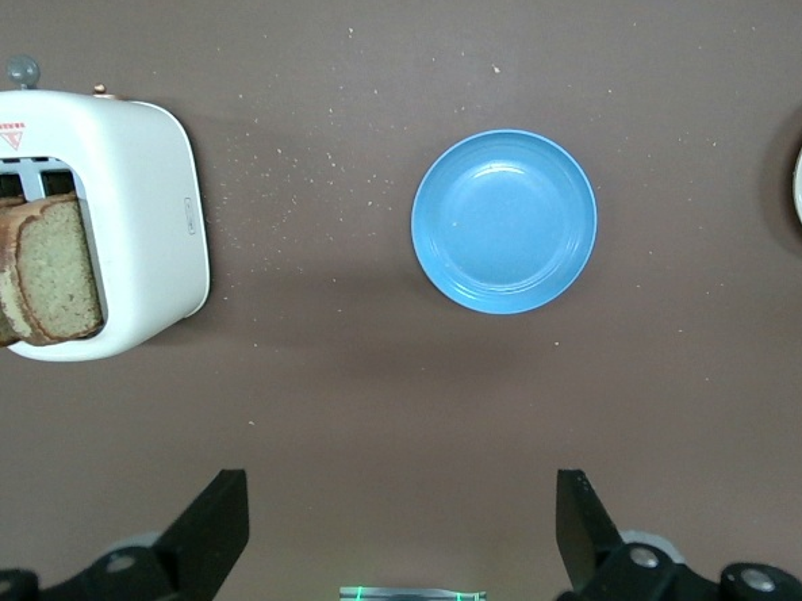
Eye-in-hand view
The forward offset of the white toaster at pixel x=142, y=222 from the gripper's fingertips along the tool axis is 292mm.
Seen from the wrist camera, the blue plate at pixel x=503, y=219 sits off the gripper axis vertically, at 94mm up.
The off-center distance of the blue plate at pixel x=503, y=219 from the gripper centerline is 82mm to the right.
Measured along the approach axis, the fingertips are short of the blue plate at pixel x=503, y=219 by 423mm.
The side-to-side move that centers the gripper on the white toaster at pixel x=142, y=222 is 244mm to the left.
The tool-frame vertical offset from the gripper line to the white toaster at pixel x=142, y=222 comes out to 88mm up.
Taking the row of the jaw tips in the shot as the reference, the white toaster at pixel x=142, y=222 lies above it.
